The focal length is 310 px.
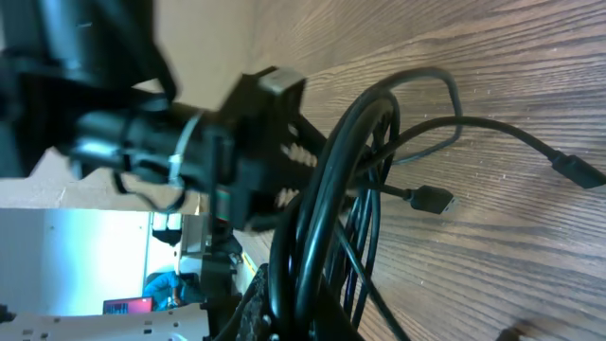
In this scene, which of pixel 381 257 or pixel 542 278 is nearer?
pixel 542 278

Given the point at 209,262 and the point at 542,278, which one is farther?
the point at 209,262

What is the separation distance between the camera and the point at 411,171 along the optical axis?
0.317m

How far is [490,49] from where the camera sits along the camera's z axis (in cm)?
24.9

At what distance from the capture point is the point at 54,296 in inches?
134.73

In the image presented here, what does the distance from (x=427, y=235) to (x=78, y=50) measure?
29.9 centimetres

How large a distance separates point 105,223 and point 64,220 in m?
0.401

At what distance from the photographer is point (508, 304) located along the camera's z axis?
221mm

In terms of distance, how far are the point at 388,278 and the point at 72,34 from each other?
334 mm

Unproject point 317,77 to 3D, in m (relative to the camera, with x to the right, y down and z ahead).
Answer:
(0.029, -0.157, 0.525)

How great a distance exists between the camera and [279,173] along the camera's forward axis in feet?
0.575

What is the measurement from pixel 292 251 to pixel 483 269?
0.226 meters

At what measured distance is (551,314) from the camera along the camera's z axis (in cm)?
19.7

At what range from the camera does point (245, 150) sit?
0.170m

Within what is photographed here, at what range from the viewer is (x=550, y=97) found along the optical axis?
0.208 metres

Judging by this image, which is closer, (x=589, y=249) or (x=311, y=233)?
(x=311, y=233)

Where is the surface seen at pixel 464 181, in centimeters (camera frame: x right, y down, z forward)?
(14.0, 1.1, 26.1)
